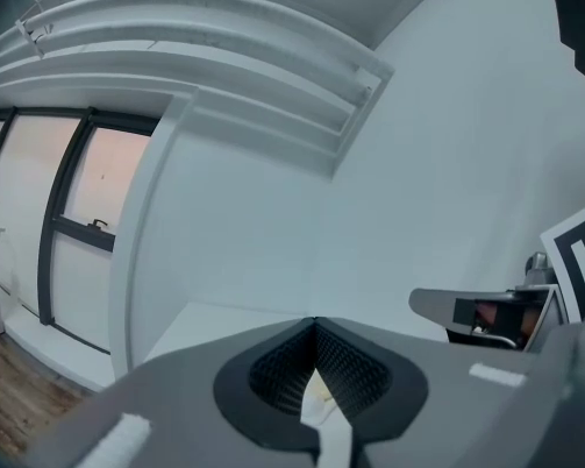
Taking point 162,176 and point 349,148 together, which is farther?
point 349,148

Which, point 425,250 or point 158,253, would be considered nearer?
point 425,250

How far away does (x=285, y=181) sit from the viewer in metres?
0.979

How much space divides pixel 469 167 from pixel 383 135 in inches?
18.16

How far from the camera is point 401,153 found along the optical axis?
531mm

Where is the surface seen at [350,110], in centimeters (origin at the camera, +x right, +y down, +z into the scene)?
(35.7, -81.9, 96.6)

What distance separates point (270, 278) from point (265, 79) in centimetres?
116.3

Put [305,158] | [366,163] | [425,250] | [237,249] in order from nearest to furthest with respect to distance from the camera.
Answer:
[425,250], [366,163], [237,249], [305,158]

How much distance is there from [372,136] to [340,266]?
0.649 m

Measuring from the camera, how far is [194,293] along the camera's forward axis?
0.809 metres

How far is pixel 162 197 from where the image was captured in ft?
2.598

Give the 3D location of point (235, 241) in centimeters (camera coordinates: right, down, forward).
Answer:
(-28.9, 3.8, 88.5)

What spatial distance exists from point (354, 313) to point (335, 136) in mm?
1102

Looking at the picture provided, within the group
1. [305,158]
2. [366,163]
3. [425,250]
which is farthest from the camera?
[305,158]

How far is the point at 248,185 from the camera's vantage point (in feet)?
3.017

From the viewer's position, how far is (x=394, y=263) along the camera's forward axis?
0.470 m

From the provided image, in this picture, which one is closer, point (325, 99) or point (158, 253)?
point (158, 253)

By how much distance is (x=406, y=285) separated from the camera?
412 millimetres

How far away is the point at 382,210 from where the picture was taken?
1.900 ft

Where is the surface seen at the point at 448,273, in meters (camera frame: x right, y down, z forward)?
(0.357, 0.092, 0.306)

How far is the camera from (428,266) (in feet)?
1.188

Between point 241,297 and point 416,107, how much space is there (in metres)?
1.161

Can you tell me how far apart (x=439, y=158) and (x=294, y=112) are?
96.1 cm
